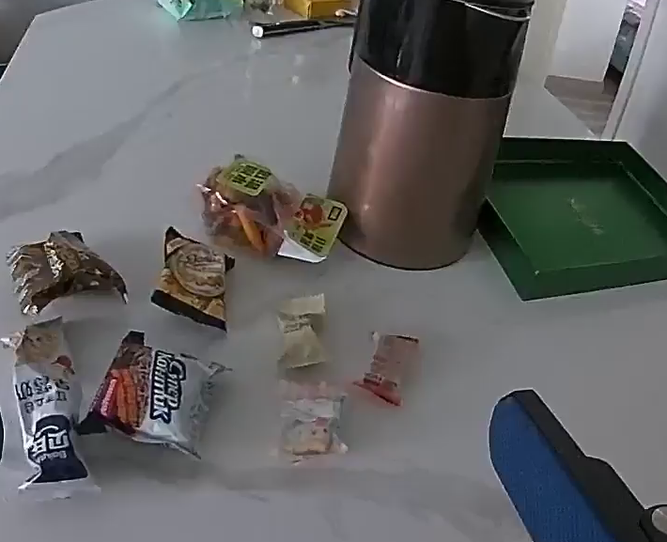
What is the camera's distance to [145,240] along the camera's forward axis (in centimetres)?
48.1

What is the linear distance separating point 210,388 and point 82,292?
0.136m

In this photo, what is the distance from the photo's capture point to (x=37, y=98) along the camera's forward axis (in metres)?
0.636

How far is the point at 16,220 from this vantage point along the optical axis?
1.543 ft

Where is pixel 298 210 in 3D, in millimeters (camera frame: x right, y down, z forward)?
(-29, -50, 480)

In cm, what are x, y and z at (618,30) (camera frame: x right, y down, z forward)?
(175.7, -136.3, 292.6)

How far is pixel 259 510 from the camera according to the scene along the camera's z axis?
1.065 feet

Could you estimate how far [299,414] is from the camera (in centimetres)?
35.9

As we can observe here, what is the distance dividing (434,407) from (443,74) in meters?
0.234

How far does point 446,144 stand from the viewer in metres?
0.426

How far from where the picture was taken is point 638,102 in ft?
5.714

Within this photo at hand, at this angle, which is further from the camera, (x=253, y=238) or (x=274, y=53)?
(x=274, y=53)

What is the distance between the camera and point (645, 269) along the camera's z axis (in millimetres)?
526

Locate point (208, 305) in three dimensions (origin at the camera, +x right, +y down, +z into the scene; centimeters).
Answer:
(-9.2, 2.6, 41.8)

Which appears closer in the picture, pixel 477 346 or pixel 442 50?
pixel 442 50

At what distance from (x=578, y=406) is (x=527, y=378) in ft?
0.159

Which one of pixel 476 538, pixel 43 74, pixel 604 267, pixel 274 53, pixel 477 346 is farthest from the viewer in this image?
pixel 274 53

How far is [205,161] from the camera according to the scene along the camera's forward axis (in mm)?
581

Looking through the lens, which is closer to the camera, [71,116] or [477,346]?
[477,346]

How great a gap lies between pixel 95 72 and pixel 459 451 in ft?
2.144

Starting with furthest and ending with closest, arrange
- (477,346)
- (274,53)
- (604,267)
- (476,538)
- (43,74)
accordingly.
(274,53)
(43,74)
(604,267)
(477,346)
(476,538)

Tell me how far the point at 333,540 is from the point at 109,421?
15.2 cm

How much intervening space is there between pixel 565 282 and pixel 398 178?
18.7 centimetres
